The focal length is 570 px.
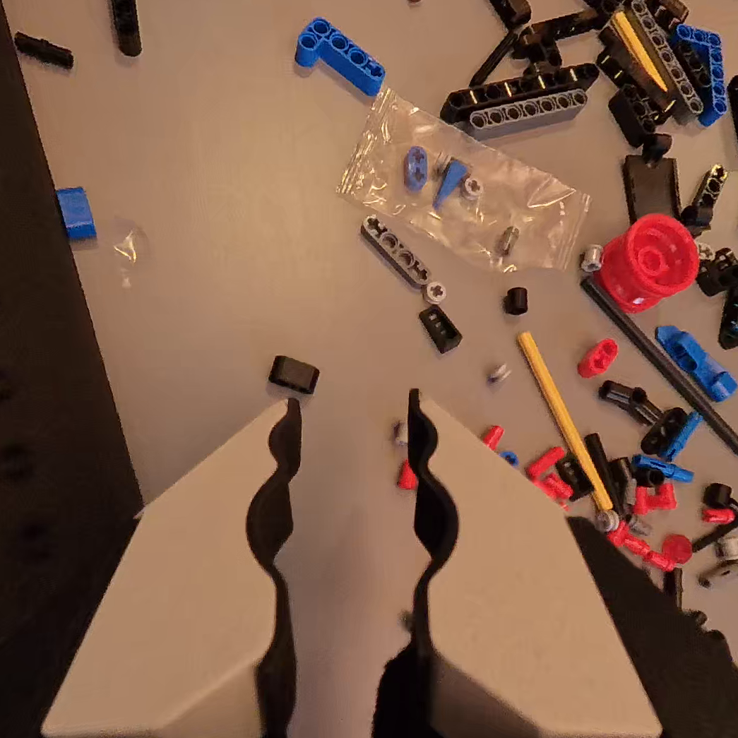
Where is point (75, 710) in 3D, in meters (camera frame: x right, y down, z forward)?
(-0.033, 0.039, 0.058)

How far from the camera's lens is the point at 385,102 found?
0.755ft

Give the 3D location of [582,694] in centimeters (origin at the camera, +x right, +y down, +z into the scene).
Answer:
(2.5, 3.9, 6.2)

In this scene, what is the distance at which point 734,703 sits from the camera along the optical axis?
6.2 cm

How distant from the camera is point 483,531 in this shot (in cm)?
8.8

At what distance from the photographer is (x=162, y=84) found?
209mm

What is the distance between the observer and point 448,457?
10.7 cm

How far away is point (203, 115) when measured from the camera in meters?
0.210

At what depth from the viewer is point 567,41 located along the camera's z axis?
265 mm

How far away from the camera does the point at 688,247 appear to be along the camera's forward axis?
22.5cm

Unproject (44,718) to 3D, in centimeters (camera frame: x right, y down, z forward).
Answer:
(-3.6, 3.9, 5.7)

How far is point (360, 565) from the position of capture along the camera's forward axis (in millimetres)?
177

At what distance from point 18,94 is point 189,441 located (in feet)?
0.377

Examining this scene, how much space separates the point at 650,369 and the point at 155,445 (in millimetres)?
188
